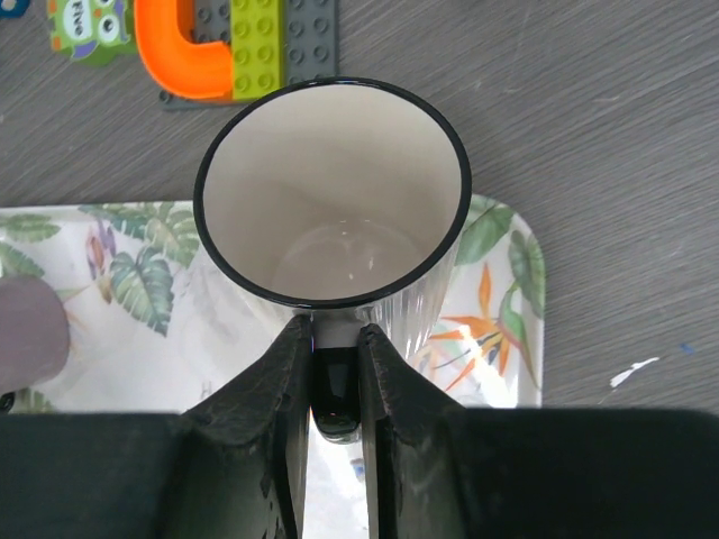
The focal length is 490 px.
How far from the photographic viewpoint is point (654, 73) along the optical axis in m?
0.248

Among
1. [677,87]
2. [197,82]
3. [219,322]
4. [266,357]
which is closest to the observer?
[266,357]

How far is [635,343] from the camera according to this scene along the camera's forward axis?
0.264m

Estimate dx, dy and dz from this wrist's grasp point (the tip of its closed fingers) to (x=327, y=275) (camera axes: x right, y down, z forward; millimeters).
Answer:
(-6, -17, 45)

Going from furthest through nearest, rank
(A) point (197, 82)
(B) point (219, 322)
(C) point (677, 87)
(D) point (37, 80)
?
(D) point (37, 80) > (B) point (219, 322) > (A) point (197, 82) > (C) point (677, 87)

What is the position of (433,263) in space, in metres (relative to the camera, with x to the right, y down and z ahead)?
(0.021, -0.002, 0.137)

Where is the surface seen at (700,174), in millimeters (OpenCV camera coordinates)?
(171, -48, 247)

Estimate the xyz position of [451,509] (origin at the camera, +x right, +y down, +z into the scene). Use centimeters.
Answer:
(0.7, 1.8, 3.6)

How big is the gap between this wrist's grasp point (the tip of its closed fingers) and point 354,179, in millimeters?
66

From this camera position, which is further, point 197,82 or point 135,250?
point 135,250

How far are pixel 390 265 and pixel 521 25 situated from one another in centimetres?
16.5

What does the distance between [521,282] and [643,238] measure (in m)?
0.065

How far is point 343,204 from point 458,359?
13.8cm

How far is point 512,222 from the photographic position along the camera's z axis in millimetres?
260

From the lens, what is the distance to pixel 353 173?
18.5cm

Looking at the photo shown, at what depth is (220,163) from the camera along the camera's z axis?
0.161 m

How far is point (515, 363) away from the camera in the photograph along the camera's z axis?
279 mm

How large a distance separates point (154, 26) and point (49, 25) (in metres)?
0.125

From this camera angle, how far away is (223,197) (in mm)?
161

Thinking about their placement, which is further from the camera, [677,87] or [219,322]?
[219,322]

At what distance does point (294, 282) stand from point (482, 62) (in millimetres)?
173

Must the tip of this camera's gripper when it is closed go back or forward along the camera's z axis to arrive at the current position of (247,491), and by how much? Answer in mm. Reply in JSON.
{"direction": "back", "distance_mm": 97}

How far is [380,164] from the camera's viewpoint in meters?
0.178

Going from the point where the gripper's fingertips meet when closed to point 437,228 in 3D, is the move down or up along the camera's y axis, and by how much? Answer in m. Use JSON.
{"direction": "up", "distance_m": 0.034}

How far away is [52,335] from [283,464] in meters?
0.371

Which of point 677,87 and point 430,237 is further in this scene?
point 677,87

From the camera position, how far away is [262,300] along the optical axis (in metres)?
0.138
